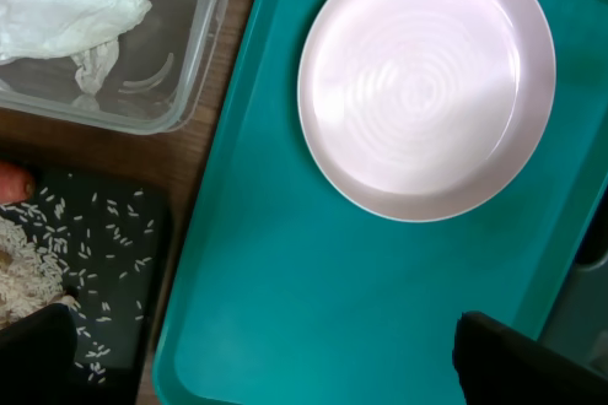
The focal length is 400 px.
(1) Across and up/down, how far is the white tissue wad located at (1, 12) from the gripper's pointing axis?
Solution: 14.6 cm to the left and 6.2 cm up
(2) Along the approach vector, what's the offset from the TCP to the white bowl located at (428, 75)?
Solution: About 22.3 cm
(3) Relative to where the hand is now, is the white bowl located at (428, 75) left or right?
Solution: Right
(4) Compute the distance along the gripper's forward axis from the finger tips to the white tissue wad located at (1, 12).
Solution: About 16.7 cm
